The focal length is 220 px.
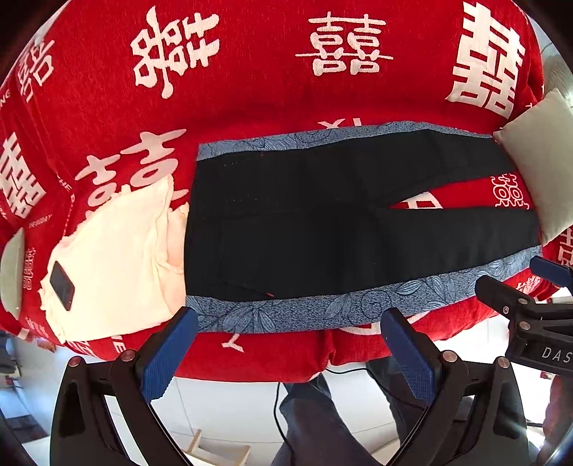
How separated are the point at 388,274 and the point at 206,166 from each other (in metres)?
0.37

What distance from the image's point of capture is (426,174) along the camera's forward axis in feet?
1.13

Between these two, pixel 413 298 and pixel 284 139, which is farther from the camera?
pixel 284 139

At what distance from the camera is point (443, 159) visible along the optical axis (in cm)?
35.0

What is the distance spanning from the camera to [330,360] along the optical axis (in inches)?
13.17

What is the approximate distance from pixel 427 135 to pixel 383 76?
0.16 metres

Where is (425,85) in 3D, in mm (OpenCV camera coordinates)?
(305, -351, 323)

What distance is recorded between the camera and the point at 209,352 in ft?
1.04

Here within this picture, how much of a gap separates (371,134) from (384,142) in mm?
32

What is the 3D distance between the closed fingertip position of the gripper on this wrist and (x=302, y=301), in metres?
0.18

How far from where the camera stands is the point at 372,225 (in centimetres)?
32.0

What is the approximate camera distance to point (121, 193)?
0.39m

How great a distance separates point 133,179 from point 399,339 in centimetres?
56.6

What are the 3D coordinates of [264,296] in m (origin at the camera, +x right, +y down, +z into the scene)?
(-0.033, 0.075, 0.308)

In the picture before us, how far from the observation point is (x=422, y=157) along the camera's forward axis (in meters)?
0.36

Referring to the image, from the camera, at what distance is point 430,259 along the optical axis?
11.71 inches

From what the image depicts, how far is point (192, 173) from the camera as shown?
1.300 ft

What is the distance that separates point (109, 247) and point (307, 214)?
416 millimetres

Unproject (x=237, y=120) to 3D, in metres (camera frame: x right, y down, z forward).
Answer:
(-0.109, -0.266, 0.415)

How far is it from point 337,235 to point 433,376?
10.85 inches

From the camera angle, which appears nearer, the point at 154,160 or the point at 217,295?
the point at 217,295

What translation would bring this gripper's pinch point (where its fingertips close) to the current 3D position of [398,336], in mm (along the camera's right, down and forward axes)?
(52, 9, -43)

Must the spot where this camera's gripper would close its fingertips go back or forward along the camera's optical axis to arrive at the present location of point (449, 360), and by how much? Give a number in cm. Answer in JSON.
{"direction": "back", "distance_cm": 7.0}

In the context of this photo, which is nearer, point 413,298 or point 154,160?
point 413,298

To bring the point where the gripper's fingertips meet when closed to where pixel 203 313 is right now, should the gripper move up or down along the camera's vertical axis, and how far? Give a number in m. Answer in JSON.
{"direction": "down", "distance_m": 0.065}
